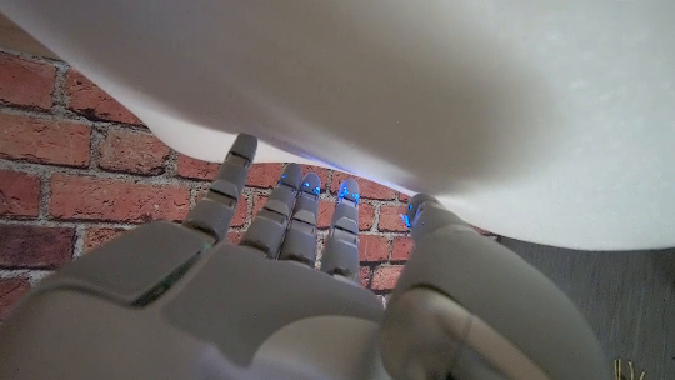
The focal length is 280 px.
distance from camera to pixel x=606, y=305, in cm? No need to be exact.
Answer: Approximately 142 cm
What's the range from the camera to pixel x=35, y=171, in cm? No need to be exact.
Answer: Approximately 36 cm
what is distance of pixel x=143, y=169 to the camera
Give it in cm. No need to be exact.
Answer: Approximately 42 cm
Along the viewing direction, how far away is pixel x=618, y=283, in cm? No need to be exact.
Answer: Approximately 142 cm
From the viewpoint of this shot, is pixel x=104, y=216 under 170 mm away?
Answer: No
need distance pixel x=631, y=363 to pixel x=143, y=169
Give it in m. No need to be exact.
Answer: Approximately 2.01 m
